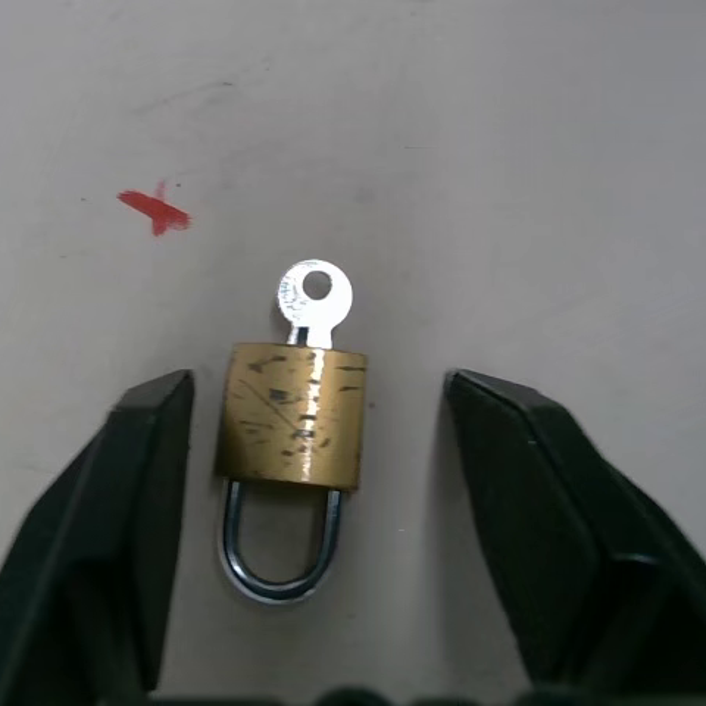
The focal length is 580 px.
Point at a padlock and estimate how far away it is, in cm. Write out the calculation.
Position in the image: (293, 393)
Endpoints: (278, 601), (302, 263)
Apparent span = √((302 − 278)² + (601 − 263)²) = 339 px
Real span ≈ 5.9 cm
Distance = focal length × real span / apparent span = 580 × 5.9 / 339 = 10.1 cm
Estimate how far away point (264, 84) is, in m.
0.121
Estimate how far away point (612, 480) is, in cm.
6.8
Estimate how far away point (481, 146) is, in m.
0.114
